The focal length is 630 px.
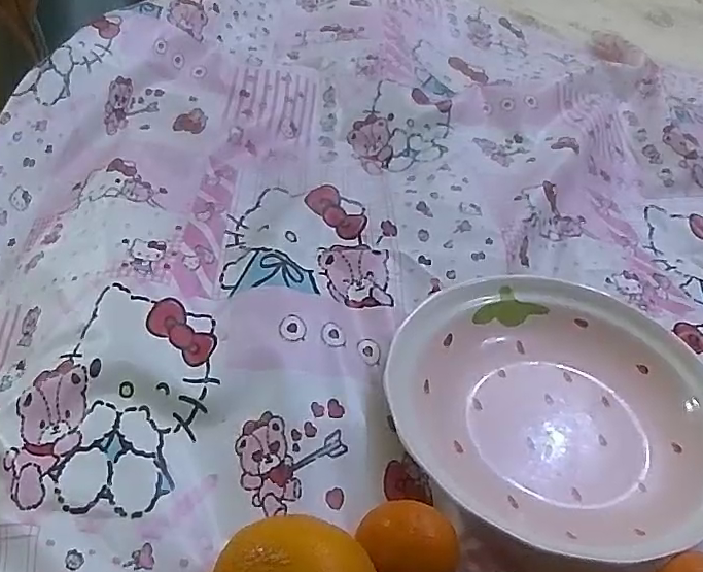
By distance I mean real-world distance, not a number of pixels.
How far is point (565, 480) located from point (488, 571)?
0.071 meters

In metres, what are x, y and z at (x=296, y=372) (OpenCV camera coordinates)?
(-0.027, 0.042, 0.311)

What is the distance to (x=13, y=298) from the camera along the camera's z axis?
35.4cm

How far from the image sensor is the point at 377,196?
1.526 ft

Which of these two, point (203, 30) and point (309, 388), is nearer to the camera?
point (309, 388)

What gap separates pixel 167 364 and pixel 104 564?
109mm

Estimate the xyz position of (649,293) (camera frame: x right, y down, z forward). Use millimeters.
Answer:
(210, -2, 416)

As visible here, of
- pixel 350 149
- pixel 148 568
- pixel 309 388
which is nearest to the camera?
pixel 148 568

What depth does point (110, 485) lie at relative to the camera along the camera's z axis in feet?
0.823

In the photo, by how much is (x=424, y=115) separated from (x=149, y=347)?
35.4cm

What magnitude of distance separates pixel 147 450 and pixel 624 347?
0.922 feet

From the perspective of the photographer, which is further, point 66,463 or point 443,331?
point 443,331

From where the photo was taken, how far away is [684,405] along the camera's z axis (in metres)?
0.328

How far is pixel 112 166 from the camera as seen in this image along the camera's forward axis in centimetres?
43.9

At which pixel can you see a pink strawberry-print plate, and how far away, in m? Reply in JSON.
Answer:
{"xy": [694, 396], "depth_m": 0.328}

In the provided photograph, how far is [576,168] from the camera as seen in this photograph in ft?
1.714

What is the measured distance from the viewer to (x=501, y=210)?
451 millimetres

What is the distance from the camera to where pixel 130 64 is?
49.7 centimetres
